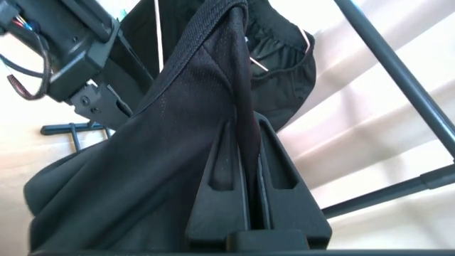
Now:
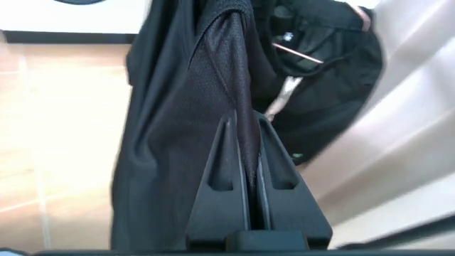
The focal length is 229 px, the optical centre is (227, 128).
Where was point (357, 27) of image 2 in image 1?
[299, 47]
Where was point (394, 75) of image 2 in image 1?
[319, 94]
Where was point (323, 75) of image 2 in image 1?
[267, 81]
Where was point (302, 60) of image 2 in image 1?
[252, 64]
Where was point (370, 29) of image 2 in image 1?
[309, 52]
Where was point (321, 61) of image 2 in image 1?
[267, 69]
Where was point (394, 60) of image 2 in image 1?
[320, 81]
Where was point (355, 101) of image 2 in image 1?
[287, 109]
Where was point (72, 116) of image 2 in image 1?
out of view
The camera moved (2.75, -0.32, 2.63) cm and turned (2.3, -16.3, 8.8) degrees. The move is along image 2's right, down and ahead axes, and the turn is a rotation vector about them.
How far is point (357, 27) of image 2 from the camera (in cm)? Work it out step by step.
In image 1: (299, 47)
Lens distortion: small
Corrected for the turn = (299, 47) rotated by (-2.3, 16.3, -8.8) degrees = (363, 30)
Shift in x = 363 − 357 = 6 px, too small to triangulate
Depth ≈ 42.1 cm
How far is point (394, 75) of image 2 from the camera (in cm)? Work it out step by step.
In image 1: (319, 94)
Lens distortion: small
Corrected for the turn = (319, 94) rotated by (-2.3, 16.3, -8.8) degrees = (399, 77)
Shift in x = 399 − 394 = 5 px, too small to triangulate
Depth ≈ 50.0 cm
